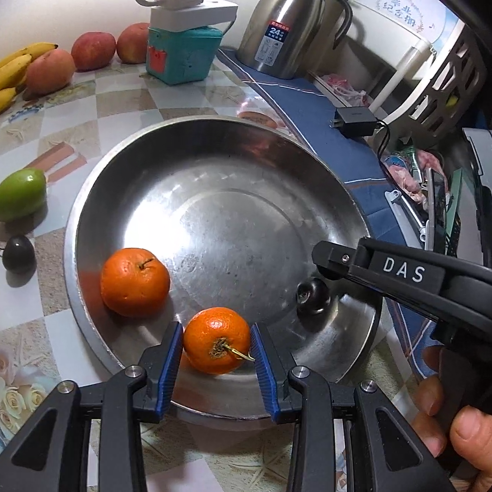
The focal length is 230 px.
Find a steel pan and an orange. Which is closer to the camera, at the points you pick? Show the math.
Steel pan: at (228, 200), depth ≈ 18.4 cm
Orange: at (217, 332), depth ≈ 10.9 cm
Comparison: 10.9 < 18.4
Closer: orange
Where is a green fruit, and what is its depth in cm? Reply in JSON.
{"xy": [19, 195], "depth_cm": 11.5}
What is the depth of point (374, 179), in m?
0.27
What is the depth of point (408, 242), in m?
0.24
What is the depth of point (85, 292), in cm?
10.9
